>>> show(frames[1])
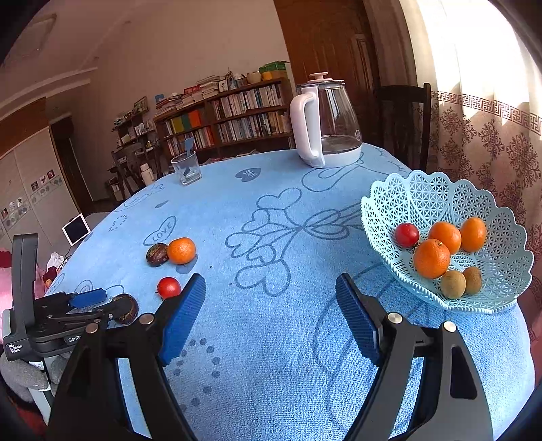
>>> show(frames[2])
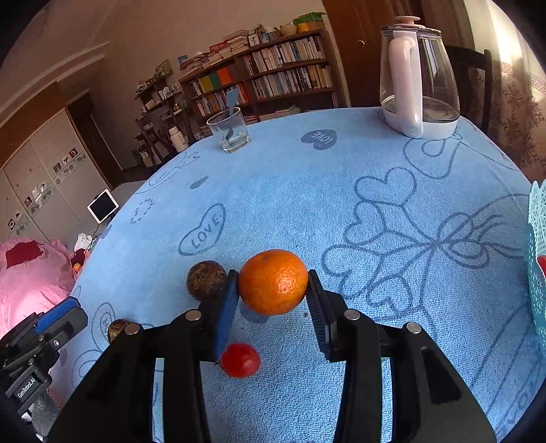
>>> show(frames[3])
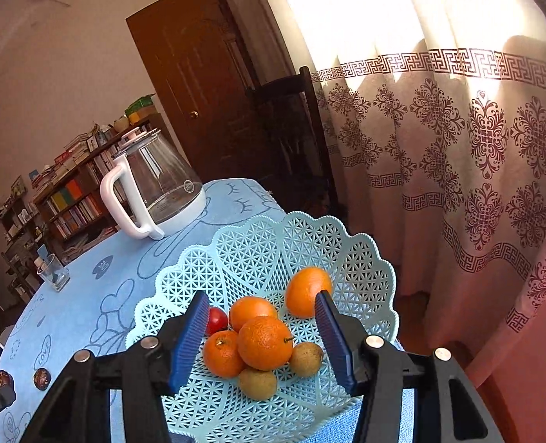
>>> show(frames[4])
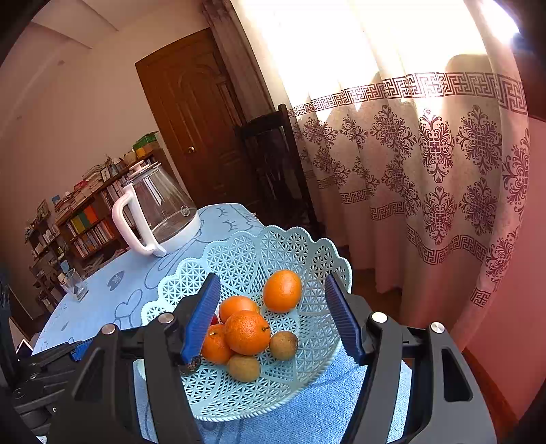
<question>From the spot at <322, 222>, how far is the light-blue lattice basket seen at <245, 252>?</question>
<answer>approximately 42.1 in</answer>
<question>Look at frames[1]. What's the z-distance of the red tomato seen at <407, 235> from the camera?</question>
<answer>approximately 7.3 in</answer>
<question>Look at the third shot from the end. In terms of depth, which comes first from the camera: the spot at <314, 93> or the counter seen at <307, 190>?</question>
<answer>the counter seen at <307, 190></answer>
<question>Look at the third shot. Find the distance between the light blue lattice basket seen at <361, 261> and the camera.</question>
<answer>approximately 7.1 in</answer>
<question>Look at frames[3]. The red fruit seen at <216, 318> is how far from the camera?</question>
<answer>approximately 7.8 in</answer>
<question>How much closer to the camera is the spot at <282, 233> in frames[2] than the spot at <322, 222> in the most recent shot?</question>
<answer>41.8 in</answer>
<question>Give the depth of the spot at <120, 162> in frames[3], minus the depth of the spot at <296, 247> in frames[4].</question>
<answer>4.6 in</answer>
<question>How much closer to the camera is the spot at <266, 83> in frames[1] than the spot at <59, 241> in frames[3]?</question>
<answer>10.8 in</answer>
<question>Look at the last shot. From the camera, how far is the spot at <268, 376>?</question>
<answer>approximately 5.5 in</answer>
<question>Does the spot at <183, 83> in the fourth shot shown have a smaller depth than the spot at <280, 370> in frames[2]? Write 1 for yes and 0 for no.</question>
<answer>0</answer>
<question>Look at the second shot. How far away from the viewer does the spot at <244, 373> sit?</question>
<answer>approximately 4.4 in</answer>
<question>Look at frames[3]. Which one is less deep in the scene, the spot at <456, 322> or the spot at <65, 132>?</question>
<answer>the spot at <456, 322></answer>
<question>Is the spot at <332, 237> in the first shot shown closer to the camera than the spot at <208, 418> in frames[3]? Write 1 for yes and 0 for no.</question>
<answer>0</answer>
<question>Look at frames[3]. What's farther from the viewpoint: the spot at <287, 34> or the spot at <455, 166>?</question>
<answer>the spot at <287, 34></answer>
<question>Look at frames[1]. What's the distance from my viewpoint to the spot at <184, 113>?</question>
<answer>approximately 78.0 in</answer>
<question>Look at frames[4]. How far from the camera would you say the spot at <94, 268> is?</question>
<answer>approximately 68.4 in</answer>
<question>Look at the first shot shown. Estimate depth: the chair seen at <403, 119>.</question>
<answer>approximately 35.8 in</answer>
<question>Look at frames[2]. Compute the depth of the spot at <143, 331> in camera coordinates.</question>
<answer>approximately 2.6 in</answer>
